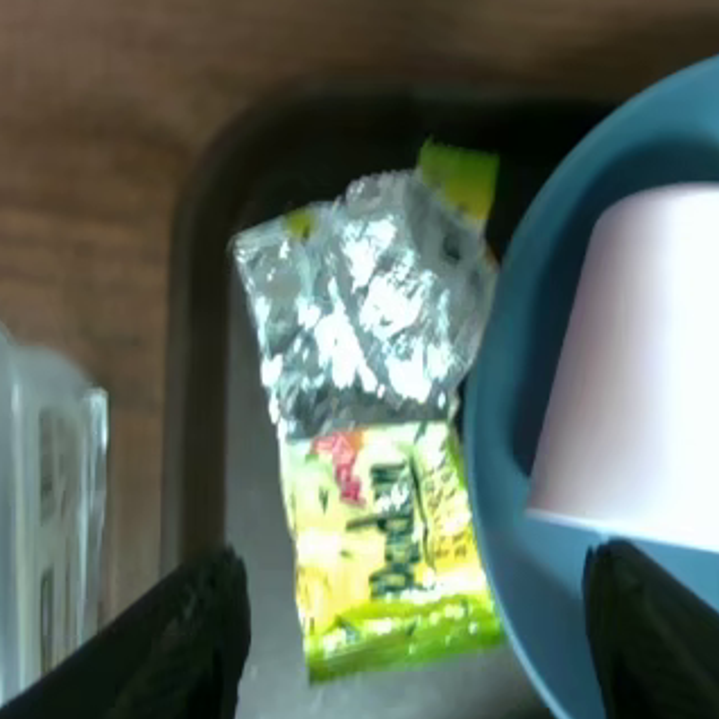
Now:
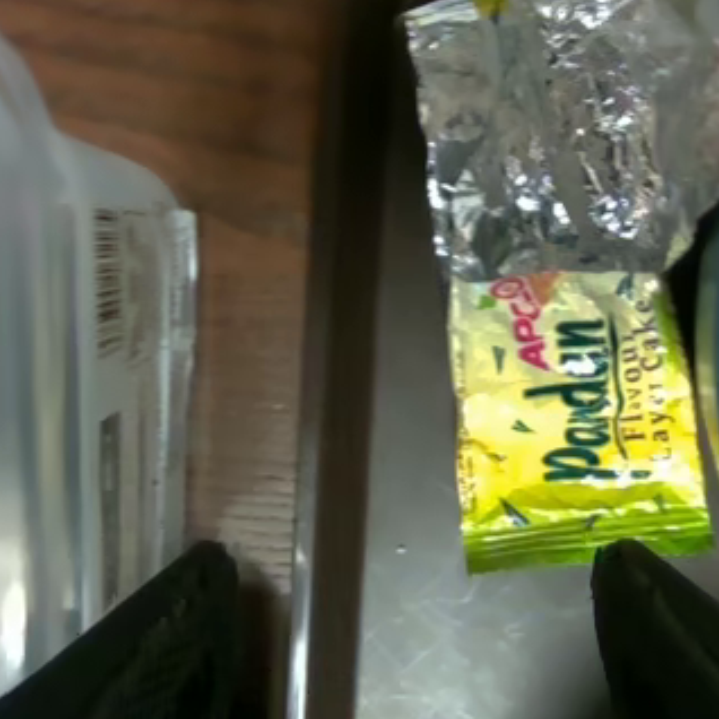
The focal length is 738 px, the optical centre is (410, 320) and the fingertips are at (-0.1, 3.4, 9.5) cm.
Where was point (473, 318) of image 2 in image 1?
[301, 469]
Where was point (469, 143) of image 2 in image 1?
[289, 333]
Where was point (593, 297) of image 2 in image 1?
[397, 443]
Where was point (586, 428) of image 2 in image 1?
[401, 550]
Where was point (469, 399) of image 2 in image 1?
[301, 534]
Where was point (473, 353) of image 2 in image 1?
[303, 497]
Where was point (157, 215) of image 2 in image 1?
[77, 405]
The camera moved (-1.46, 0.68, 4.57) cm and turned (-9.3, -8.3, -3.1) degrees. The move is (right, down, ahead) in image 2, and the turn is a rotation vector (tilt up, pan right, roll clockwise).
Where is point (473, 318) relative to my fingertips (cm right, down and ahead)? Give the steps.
Same point in image 1: (301, 469)
Lens distortion: small
With the camera's turn undone = (301, 469) rotated by (9.3, 8.3, 3.1) degrees = (405, 343)
Parallax in x = 405 - 473 = -68 px
Pixels from centre = 405 - 410 = -5 px
Depth = (focal length · move right - pixels from centre · move ahead) / parallax = (738 · (-1.46) - (-5) · 4.57) / (-68) = (-1077.48 - (-22.85)) / (-68) = -1054.63 / (-68) = 15.5 cm
Right of the camera = (x - centre x) · depth / focal length = (473 - 410) · 15.5 / 738 = 1.3 cm
Down from the camera = (y - centre y) · depth / focal length = (318 - 320) · 15.5 / 738 = 0.0 cm
Offset = (right, down, depth) - fingertips = (1.3, 0.0, 15.5) - (-0.1, 3.4, 9.5) = (1.4, -3.4, 6.0) cm
Would closing now pinch that exact spot? no
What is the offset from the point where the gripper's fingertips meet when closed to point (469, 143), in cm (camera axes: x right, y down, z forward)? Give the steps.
Same point in image 1: (289, 333)
Lens distortion: small
With the camera's turn undone = (289, 333) rotated by (9.3, 8.3, 3.1) degrees = (399, 209)
Parallax in x = 399 - 469 = -70 px
Pixels from centre = 399 - 410 = -11 px
Depth = (focal length · move right - pixels from centre · move ahead) / parallax = (738 · (-1.46) - (-11) · 4.57) / (-70) = (-1077.48 - (-50.27)) / (-70) = -1027.21 / (-70) = 14.7 cm
Right of the camera = (x - centre x) · depth / focal length = (469 - 410) · 14.7 / 738 = 1.2 cm
Down from the camera = (y - centre y) · depth / focal length = (143 - 320) · 14.7 / 738 = -3.5 cm
Offset = (right, down, depth) - fingertips = (1.2, -3.5, 14.7) - (-0.1, 3.4, 9.5) = (1.3, -6.9, 5.2) cm
Would closing now pinch that exact spot? no
